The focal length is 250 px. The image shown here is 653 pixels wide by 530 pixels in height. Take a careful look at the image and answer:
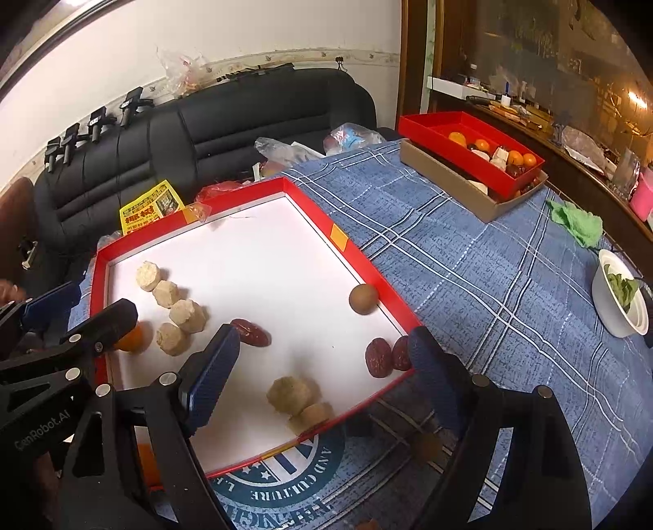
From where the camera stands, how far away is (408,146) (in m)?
0.366

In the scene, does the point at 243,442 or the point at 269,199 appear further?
the point at 269,199

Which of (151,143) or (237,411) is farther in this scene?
(151,143)

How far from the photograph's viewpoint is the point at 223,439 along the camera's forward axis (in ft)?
0.439

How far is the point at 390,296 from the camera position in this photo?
0.194 m

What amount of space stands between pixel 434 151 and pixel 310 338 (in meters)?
0.354

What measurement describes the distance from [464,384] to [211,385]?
88 mm

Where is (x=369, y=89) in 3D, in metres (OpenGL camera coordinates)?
(0.273, 1.031, -1.178)

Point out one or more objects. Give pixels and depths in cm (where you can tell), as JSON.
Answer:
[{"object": "brown ball", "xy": [363, 299], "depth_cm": 19.6}, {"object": "smaller red box", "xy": [469, 143]}, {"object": "red tray", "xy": [347, 261], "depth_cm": 23.6}, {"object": "blue checked cloth", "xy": [490, 265], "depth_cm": 23.9}, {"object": "tan cakes", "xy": [295, 394], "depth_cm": 13.7}]

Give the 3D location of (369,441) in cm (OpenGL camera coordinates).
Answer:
(3.2, -12.0, -13.9)

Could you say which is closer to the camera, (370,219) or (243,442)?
(243,442)

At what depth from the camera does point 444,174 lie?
329mm

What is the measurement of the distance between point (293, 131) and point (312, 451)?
1.127 m

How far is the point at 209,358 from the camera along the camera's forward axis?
0.082 m

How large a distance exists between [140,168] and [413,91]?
1.374 metres

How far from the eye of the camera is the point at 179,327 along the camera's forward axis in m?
0.175

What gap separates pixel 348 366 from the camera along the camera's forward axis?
0.175 meters

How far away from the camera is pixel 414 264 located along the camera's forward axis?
0.815ft
